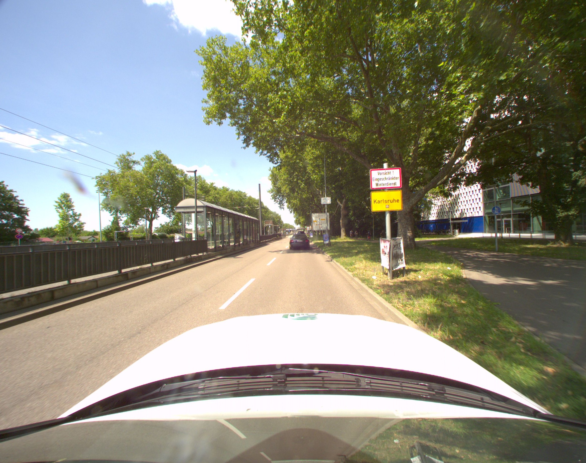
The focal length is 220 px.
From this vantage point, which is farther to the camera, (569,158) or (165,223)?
(165,223)

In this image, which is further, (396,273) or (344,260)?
(344,260)

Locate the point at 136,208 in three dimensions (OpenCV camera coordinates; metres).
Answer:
(-30.37, -4.04, 41.53)

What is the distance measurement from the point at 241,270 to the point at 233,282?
7.29ft

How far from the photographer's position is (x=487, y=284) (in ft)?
19.5

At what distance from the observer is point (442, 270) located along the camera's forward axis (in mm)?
7556

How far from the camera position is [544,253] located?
12.9 metres

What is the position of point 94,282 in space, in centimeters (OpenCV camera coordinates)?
(-533, 135, 577)

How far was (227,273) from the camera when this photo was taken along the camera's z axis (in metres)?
8.72

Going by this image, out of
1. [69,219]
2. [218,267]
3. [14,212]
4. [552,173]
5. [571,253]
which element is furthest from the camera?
[14,212]

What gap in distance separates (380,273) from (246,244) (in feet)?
56.5

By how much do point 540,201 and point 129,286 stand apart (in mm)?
28801

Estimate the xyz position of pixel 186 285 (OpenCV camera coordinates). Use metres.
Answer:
(-3.42, 1.69, 6.80)

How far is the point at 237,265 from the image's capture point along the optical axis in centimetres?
1107

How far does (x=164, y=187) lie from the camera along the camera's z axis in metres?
43.6

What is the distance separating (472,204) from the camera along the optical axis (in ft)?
130

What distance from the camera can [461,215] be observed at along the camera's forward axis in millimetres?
42444

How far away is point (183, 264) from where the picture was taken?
10059 millimetres

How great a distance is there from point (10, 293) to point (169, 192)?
44.8 meters

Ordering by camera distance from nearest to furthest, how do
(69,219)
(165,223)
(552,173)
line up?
1. (552,173)
2. (69,219)
3. (165,223)

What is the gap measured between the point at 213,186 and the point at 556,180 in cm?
6296

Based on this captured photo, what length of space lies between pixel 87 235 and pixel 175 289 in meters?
98.7
